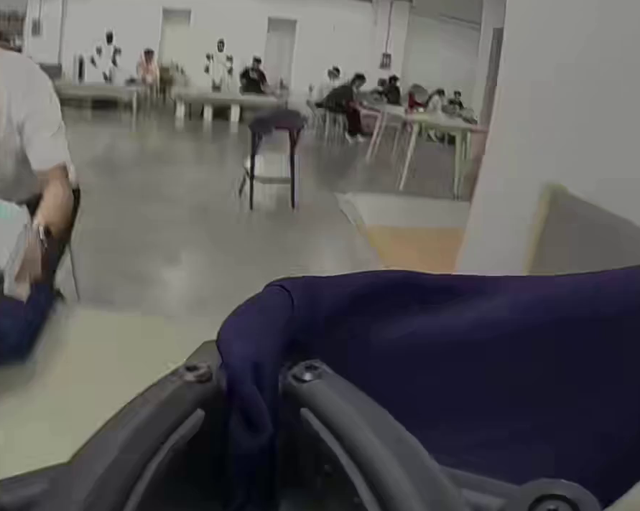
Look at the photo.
pixel x=540, y=8 camera range: 102 centimetres.
pixel x=291, y=122 camera range: 285 centimetres.
pixel x=508, y=227 camera range: 128 centimetres.
pixel x=144, y=190 camera range: 300 centimetres.
pixel x=614, y=252 camera range: 75 centimetres.
pixel x=169, y=166 camera range: 376 centimetres.
